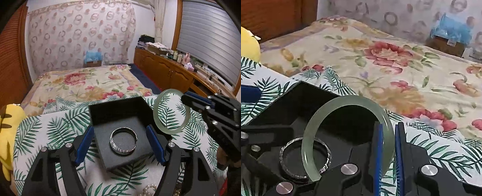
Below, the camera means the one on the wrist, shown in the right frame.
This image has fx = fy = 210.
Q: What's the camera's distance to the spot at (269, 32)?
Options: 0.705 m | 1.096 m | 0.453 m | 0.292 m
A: 1.096 m
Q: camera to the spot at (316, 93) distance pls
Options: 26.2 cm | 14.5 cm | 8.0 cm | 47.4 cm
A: 26.2 cm
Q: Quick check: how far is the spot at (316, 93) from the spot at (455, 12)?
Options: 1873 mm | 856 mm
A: 1873 mm
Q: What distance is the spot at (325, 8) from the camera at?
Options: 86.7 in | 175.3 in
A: 86.7 in
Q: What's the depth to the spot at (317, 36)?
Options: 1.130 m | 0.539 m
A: 1.130 m
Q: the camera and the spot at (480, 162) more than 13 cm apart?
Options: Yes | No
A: Yes
